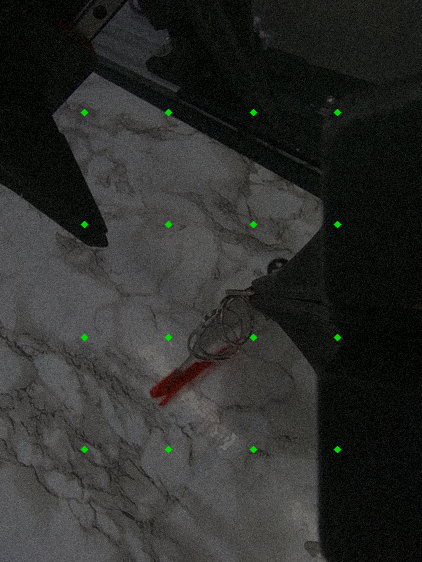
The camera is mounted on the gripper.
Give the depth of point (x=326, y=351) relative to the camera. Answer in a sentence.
It's about 72 mm away.
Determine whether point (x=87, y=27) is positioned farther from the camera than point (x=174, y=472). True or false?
False
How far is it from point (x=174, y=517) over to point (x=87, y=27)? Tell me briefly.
About 293 mm, straight-line.
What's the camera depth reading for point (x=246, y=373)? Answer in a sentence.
The depth is 272 mm.
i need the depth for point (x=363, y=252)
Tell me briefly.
Around 31 mm.
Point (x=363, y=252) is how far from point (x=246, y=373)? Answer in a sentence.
It's about 254 mm.
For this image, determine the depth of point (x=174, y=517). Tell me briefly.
238 mm or so.
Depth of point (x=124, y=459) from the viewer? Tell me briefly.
About 264 mm.
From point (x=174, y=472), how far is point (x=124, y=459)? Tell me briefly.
Approximately 42 mm.
